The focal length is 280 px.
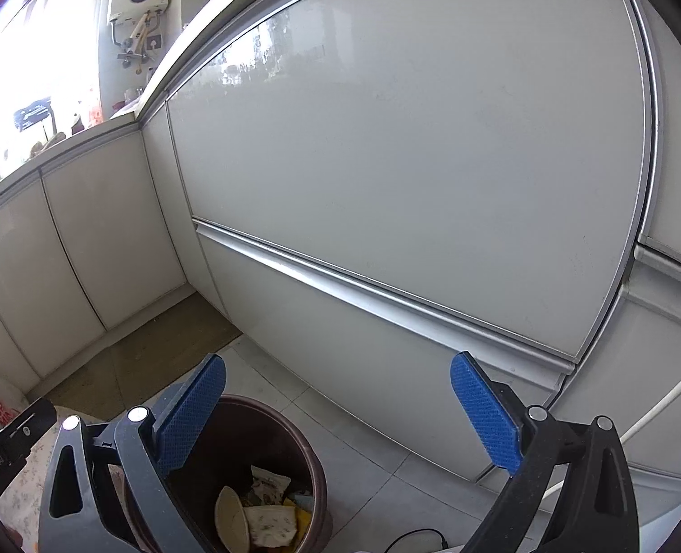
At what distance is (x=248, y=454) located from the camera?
37.4 cm

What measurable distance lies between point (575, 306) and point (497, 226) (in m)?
0.080

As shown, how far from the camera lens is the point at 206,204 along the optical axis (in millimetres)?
478

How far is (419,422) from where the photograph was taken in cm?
32.7

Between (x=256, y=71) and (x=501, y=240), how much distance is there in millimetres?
296

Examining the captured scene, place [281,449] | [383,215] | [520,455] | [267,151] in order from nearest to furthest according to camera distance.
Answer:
1. [520,455]
2. [383,215]
3. [267,151]
4. [281,449]

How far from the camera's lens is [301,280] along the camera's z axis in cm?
34.9

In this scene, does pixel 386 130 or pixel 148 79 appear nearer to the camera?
pixel 386 130

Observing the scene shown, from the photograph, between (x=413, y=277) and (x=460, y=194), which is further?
(x=413, y=277)

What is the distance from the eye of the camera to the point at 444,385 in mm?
260

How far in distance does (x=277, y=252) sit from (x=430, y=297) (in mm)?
212

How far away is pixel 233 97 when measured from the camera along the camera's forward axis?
28.3 centimetres

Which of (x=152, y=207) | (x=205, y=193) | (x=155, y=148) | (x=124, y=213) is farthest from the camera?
(x=152, y=207)

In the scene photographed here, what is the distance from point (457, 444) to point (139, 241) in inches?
41.61

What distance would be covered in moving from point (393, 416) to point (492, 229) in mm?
317

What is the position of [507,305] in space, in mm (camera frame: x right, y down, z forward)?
(122, 21, 177)

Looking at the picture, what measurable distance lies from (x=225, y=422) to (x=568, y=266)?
0.414 m

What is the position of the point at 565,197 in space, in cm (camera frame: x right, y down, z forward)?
(13.2, -4.6, 11.8)

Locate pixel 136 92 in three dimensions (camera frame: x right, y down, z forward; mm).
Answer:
(-953, -865, 814)

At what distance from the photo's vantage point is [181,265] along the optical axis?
37.57 inches

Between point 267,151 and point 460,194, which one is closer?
point 460,194

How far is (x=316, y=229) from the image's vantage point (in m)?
0.288

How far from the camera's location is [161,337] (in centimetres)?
83.7
